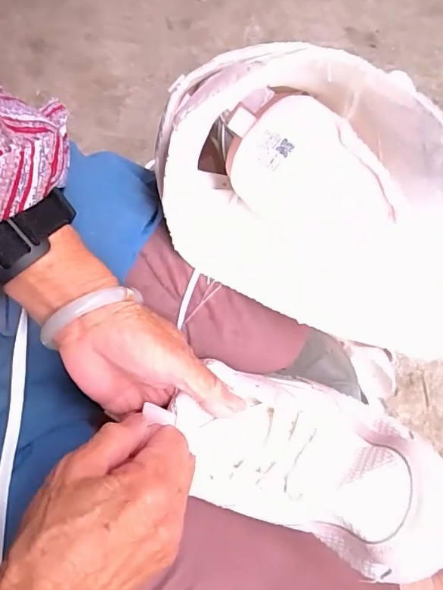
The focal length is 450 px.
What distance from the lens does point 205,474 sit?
11.44 inches

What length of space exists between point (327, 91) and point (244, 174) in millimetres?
72

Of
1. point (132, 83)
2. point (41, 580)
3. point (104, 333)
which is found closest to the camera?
point (41, 580)

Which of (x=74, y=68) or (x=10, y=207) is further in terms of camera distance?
(x=74, y=68)

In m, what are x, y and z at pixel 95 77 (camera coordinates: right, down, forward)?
(-0.228, -0.395, 0.781)

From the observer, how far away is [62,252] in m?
0.26

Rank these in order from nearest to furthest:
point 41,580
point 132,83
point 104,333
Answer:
point 41,580
point 104,333
point 132,83

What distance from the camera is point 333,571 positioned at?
1.321ft

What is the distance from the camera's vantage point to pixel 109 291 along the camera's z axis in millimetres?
268

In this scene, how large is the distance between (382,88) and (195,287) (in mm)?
162

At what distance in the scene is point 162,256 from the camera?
0.30 m

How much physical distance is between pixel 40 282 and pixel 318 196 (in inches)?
7.13

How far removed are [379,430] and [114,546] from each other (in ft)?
0.61

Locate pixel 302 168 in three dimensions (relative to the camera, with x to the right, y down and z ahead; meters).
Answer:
(0.051, -0.082, 0.287)

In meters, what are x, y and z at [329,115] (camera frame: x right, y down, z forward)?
(0.065, -0.110, 0.272)

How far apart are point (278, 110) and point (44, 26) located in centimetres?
72.9

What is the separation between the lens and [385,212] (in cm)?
28.7

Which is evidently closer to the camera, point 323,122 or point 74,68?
point 323,122

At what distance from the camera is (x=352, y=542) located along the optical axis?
277 mm

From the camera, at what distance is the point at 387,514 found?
262mm

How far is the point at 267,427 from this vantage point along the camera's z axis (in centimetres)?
29.4

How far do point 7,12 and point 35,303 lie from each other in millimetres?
807
